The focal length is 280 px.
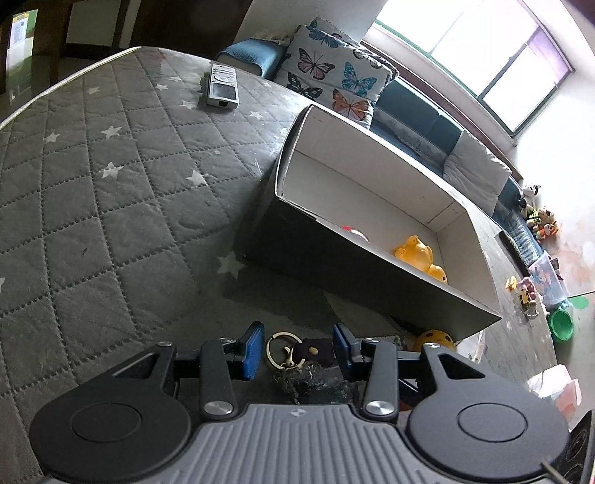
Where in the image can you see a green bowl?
[563, 324]

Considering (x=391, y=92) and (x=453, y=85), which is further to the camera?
(x=453, y=85)

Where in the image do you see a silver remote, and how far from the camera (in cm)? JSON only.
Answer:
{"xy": [222, 88], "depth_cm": 34.3}

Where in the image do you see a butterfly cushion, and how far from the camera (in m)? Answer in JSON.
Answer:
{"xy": [331, 82], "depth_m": 1.285}

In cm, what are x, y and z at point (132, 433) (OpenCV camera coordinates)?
(-3.8, 3.9, 4.5)

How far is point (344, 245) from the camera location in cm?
18.5

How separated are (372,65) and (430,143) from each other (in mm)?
751

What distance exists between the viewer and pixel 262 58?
3.124ft

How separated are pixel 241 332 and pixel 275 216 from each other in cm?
8.3

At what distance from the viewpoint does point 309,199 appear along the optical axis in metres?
0.29

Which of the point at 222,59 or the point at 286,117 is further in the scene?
the point at 222,59

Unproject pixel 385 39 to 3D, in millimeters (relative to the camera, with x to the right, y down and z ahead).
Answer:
(659, -1710, 1545)

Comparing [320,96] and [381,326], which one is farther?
[320,96]

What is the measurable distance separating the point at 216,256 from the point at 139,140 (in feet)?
0.54

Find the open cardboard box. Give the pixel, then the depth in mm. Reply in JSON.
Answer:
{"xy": [372, 261], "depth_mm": 192}

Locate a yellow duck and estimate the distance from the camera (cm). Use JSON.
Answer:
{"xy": [418, 253], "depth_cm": 27.6}

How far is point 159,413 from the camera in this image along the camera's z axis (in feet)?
0.18

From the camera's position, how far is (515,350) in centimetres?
36.1

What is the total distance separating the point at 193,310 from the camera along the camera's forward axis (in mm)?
180

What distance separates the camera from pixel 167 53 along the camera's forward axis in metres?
0.39

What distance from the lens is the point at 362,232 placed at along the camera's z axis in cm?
30.5

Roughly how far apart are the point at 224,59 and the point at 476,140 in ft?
5.86
